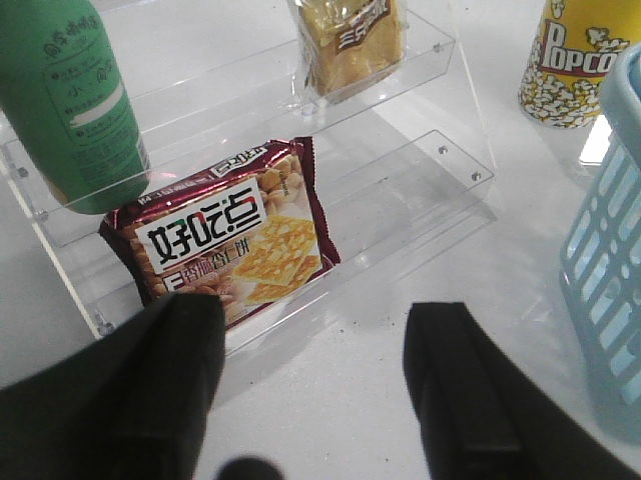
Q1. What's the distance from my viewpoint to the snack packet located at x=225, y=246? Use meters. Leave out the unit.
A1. 0.324

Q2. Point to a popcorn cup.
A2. x=571, y=61

